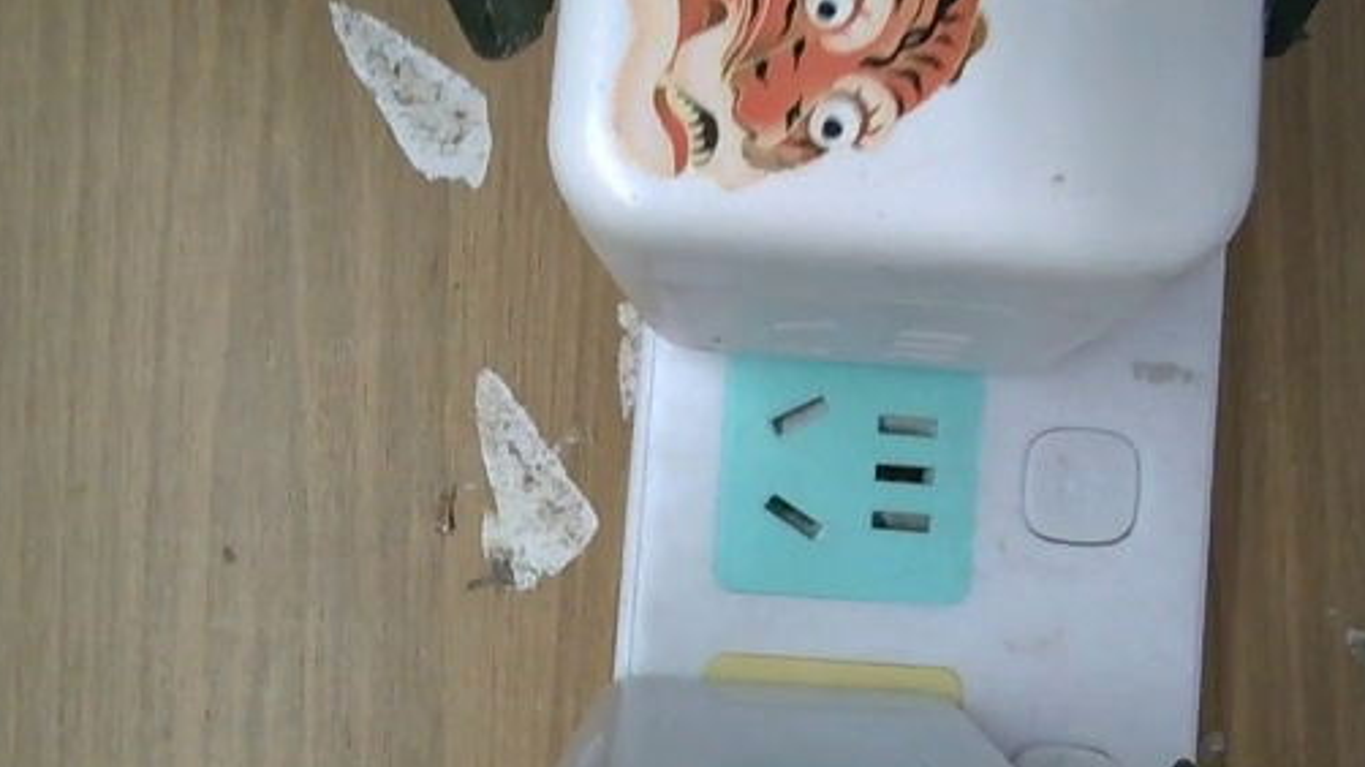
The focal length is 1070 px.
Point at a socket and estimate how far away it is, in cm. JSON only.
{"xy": [847, 499], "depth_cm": 14.0}
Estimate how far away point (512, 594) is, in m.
0.17
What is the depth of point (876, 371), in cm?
14.1
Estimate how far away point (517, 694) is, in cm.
16.7
